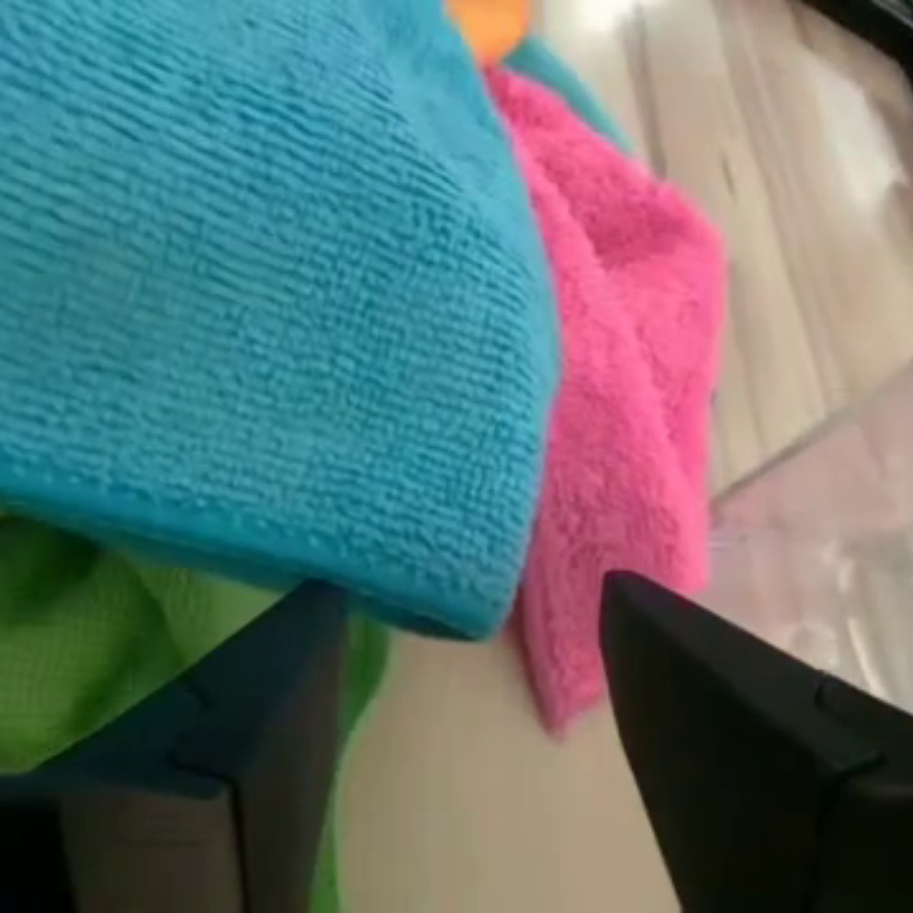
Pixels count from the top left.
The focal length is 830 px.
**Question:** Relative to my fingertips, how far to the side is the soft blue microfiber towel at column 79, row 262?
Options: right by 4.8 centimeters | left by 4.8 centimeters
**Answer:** left by 4.8 centimeters

